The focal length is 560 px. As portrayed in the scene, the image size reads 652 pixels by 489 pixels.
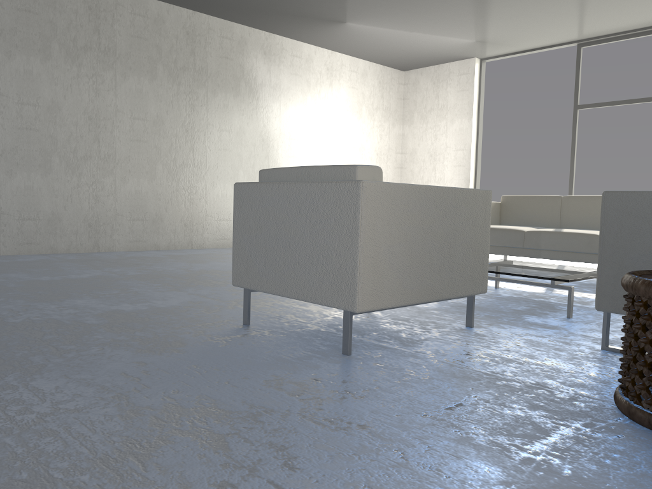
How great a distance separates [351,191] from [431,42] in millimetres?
5545

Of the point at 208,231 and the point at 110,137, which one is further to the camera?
the point at 208,231

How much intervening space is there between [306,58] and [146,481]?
6.56 meters

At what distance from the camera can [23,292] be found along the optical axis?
2999 millimetres

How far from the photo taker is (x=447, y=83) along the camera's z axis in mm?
7710

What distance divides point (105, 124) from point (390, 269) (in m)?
4.30

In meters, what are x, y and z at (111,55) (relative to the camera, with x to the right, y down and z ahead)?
(-2.03, -1.79, 5.35)

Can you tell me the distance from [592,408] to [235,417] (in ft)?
3.02

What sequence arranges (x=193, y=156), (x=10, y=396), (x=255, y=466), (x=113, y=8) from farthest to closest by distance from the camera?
(x=193, y=156)
(x=113, y=8)
(x=10, y=396)
(x=255, y=466)

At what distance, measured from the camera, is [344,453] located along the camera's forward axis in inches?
45.8

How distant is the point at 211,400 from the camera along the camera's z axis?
57.1 inches

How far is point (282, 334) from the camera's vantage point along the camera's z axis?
2206 millimetres

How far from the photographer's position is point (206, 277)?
3.83 m

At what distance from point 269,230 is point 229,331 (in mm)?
433

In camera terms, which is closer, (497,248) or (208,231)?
(497,248)

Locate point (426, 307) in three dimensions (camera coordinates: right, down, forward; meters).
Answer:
(0.52, 0.33, 2.90)

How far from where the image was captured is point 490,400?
1.51m

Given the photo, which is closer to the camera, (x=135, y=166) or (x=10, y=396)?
(x=10, y=396)

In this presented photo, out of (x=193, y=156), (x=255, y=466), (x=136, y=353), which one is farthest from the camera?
(x=193, y=156)

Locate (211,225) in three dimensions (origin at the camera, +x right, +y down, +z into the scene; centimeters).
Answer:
(-126, -21, 623)

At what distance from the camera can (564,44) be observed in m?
6.64

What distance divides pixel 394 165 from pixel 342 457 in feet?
24.1

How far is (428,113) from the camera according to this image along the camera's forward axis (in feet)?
26.1
